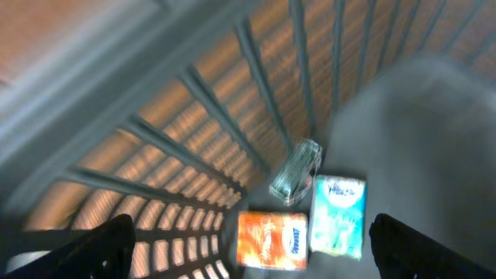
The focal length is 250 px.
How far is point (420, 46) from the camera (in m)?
0.303
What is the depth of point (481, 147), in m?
0.269
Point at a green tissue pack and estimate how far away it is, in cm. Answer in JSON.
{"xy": [338, 206], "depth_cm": 25.0}
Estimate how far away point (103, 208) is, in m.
0.146
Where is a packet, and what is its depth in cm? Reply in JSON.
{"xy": [271, 232], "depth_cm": 26.1}
